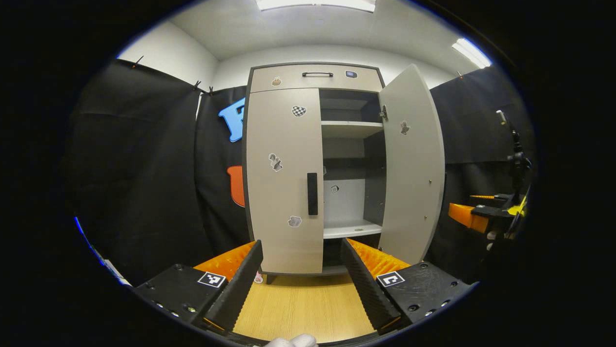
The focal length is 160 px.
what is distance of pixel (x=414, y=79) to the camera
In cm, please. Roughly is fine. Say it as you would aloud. Twenty-two centimetres
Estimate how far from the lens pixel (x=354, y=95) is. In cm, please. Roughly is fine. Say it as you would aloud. Forty-seven centimetres
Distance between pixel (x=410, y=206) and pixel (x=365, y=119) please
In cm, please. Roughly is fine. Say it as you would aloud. Forty-six centimetres
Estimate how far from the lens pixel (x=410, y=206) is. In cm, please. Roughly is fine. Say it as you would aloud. Thirty-one centimetres
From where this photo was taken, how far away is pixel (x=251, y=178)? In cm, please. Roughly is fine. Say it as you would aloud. Forty-three centimetres
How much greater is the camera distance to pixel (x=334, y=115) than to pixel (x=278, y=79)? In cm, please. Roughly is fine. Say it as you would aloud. Twenty-four centimetres
